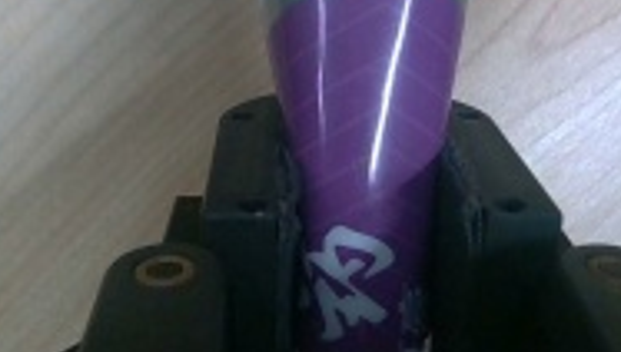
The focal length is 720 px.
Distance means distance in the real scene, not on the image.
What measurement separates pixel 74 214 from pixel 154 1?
0.144 feet

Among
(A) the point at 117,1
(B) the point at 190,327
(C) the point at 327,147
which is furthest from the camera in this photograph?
(A) the point at 117,1

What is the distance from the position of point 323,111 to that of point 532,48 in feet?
0.240

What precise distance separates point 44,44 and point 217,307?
0.087 m

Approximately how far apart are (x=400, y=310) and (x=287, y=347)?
0.58 inches

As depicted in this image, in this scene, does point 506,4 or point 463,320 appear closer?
point 463,320

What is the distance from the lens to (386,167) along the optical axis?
0.087m

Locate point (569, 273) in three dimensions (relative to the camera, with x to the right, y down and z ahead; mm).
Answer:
(26, 10, 74)

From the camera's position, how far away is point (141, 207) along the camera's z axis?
0.139 metres

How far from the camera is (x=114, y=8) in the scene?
0.136 meters

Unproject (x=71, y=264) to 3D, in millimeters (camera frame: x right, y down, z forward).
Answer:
(-47, 17, 139)

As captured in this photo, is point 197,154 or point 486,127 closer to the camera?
point 486,127

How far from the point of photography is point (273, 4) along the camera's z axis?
0.281 feet

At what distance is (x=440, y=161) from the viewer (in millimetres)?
91

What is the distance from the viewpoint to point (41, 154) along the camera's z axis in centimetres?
13.7

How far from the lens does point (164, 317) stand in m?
0.067

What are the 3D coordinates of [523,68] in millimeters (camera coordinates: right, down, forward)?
(42, -22, 143)

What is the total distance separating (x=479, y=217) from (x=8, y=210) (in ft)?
0.316

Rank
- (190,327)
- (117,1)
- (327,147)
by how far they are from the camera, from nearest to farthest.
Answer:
(190,327) → (327,147) → (117,1)

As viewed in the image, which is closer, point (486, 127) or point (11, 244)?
point (486, 127)

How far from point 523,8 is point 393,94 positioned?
70 mm

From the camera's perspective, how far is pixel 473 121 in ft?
0.325

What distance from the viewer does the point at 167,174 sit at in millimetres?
139
